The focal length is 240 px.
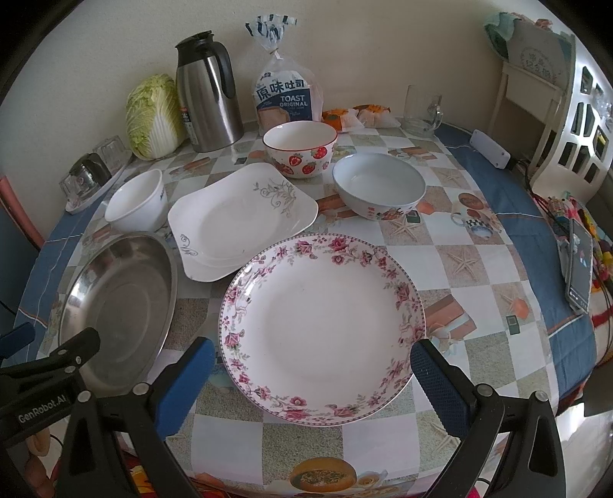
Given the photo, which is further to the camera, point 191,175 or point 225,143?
point 225,143

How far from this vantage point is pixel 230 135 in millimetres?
427

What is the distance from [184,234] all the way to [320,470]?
11.65 inches

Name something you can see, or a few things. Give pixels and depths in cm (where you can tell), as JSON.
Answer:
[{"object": "strawberry bowl", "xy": [300, 149]}, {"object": "pale bowl", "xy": [379, 190], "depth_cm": 28.4}, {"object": "square plate", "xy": [240, 220], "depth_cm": 29.2}, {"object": "flowered plate", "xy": [322, 326], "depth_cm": 21.3}]

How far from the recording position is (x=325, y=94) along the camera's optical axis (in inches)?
18.61

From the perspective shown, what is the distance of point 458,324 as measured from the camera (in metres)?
0.207

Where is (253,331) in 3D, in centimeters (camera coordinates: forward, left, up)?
(20.8, 5.3, -5.7)

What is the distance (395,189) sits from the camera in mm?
279

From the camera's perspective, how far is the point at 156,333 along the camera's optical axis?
8.43 inches

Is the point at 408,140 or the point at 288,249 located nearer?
the point at 288,249

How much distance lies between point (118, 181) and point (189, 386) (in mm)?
624

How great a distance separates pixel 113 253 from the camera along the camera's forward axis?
258 mm

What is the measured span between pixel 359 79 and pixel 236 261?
21.32 inches

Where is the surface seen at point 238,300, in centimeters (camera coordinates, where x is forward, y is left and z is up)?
(21.3, 6.7, -2.9)

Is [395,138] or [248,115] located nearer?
[395,138]

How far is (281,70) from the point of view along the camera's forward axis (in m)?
0.322

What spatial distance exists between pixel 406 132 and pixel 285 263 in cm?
44.8

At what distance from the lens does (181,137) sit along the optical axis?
1.435 ft
